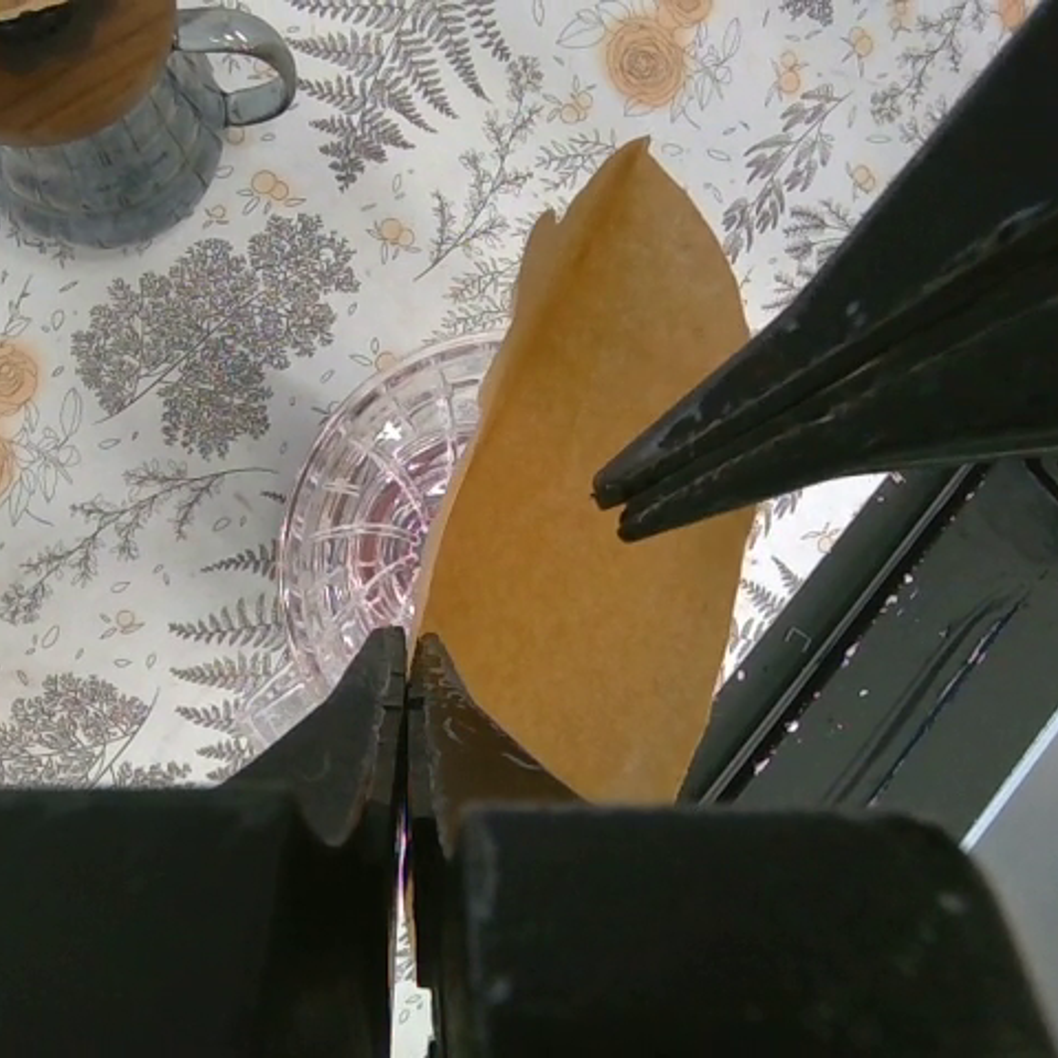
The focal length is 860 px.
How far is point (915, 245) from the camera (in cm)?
7.8
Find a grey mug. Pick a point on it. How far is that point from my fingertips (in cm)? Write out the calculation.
Where the fingertips would meet: at (404, 649), depth ≈ 14.9 cm
Grey mug: at (106, 188), depth ≈ 32.6 cm
Forward = object depth - fingertip depth = 32.6 - 14.9 = 17.7 cm
Right of the fingertips ≈ -11.6 cm
Down from the fingertips ≈ -15.2 cm
Straight-line distance = √(forward² + right² + down²) = √(17.7² + (-11.6)² + (-15.2)²) = 26.1 cm
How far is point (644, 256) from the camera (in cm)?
14.7
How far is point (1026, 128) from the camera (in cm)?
6.9
